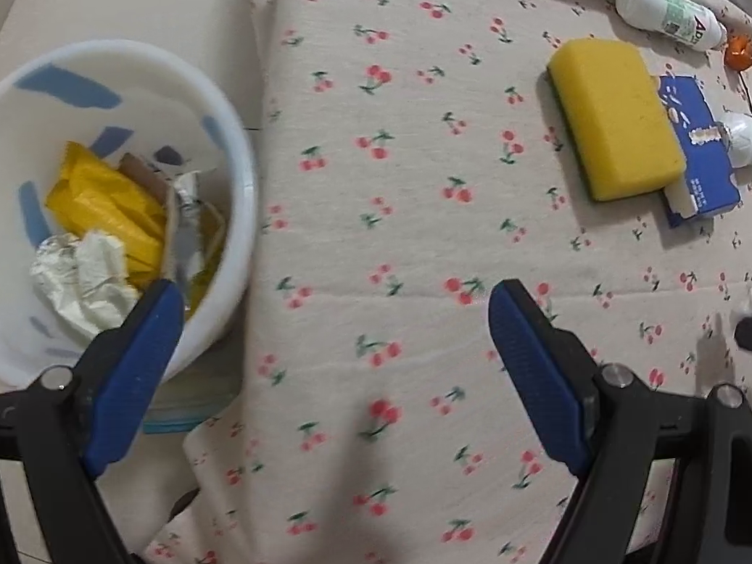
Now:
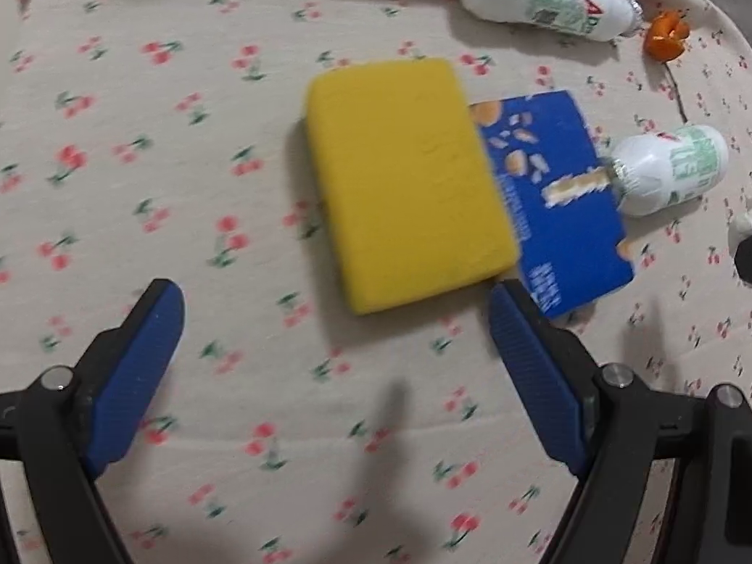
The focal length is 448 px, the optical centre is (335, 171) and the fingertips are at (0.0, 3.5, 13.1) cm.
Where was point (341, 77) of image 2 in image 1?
[582, 43]
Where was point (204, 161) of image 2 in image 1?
[486, 91]
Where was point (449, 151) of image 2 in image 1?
[645, 98]
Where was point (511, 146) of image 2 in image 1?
[669, 104]
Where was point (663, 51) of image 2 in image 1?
[739, 63]
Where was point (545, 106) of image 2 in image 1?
[681, 84]
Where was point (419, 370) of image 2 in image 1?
[628, 249]
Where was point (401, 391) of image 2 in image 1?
[619, 264]
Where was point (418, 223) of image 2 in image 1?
[638, 138]
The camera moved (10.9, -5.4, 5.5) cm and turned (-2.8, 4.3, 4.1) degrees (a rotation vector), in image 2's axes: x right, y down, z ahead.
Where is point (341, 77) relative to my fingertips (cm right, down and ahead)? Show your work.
Match in image 1: (582, 43)
Lens distortion: too large to triangulate
Depth ≈ 15.6 cm
Right of the camera = (x − centre x) × depth / focal length = (341 − 335) × 15.6 / 448 = 0.2 cm
Down from the camera = (y − centre y) × depth / focal length = (77 − 171) × 15.6 / 448 = -3.3 cm
From the fingertips = (right, down, depth) − fingertips = (0.2, -3.3, 15.6) − (0.0, 3.5, 13.1) = (0.2, -6.8, 2.5) cm
Would the fingertips close on that exact spot? no
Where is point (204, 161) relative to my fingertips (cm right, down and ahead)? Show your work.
Match in image 1: (486, 91)
Lens distortion: small
With the camera's turn undone = (486, 91) rotated by (2.8, -4.3, -4.1) degrees = (444, 61)
Shift in x = 444 − 204 = 240 px
Pixels from centre = 444 − 335 = 109 px
Depth = (focal length × move right − pixels from centre × move ahead) / shift = (448 × 10.9 − 109 × 5.5) / 240 = (4883.2 − 599.5) / 240 = 4283.7 / 240 = 17.8 cm
Right of the camera = (x − centre x) × depth / focal length = (204 − 335) × 17.8 / 448 = -5.2 cm
Down from the camera = (y − centre y) × depth / focal length = (161 − 171) × 17.8 / 448 = -0.4 cm
From the fingertips = (right, down, depth) − fingertips = (-5.2, -0.4, 17.8) − (0.0, 3.5, 13.1) = (-5.2, -3.9, 4.7) cm
Would the fingertips close on that exact spot? no
